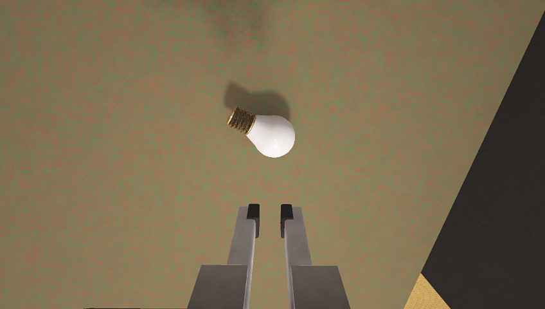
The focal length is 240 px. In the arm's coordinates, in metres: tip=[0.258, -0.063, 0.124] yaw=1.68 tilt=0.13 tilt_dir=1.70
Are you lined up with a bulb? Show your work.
Bulb: at (264, 131)
Going straight down, the gripper lands at: (256, 148)
Error right in the image ≈ 0.008 m
Error up in the image ≈ 0.024 m
Image right, in the arm's axes = (cos(yaw), sin(yaw)) = (cos(1.68), sin(1.68)) = (-0.109, 0.994)
Image up, in the arm's axes = (-sin(yaw), cos(yaw)) = (-0.994, -0.109)
Move = error right * image right + error up * image up = 0.008 * (-0.109, 0.994) + 0.024 * (-0.994, -0.109) = (-0.025, 0.005) m
New position = tip + move = (0.258, -0.063) + (-0.025, 0.005) = (0.233, -0.058) m
Length of the move = sqrt((-0.025)^2 + 0.005^2) = 0.025 m
Lined up (within 0.02 m)? 0.025 >= 0.02, so no
